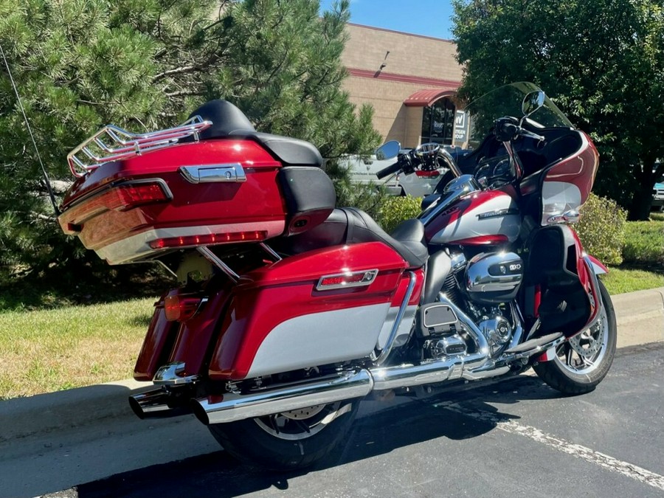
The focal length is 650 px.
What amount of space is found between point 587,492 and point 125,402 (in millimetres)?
2594

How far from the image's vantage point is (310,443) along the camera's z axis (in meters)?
3.13

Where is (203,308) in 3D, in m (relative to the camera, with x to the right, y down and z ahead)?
(-0.58, 0.27, 2.94)

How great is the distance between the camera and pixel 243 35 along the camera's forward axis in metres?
6.78

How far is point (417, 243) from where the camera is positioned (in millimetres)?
3447

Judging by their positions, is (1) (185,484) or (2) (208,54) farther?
(2) (208,54)

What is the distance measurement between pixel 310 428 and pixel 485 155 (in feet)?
7.68

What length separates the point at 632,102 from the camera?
12.0 m

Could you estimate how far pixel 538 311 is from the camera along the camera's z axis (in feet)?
13.0

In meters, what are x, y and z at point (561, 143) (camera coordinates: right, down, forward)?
(1.44, -0.67, 4.13)

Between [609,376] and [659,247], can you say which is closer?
[609,376]

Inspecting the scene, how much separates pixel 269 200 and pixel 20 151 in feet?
12.9

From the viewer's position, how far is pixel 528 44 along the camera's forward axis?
12.8 meters

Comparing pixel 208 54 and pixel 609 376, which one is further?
pixel 208 54

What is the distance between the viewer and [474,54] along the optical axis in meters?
14.0

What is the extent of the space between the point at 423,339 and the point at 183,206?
153cm

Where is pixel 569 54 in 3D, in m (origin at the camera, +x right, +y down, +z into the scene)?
(4.44, -3.65, 12.27)

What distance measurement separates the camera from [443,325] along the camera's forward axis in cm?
346

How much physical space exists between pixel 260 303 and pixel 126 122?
3.94m

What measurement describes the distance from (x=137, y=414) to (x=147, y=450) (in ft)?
2.27

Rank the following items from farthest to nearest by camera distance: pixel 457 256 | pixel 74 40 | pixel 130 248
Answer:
pixel 74 40
pixel 457 256
pixel 130 248

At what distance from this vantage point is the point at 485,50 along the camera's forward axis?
13477mm

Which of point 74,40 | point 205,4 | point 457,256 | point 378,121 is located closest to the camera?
point 457,256
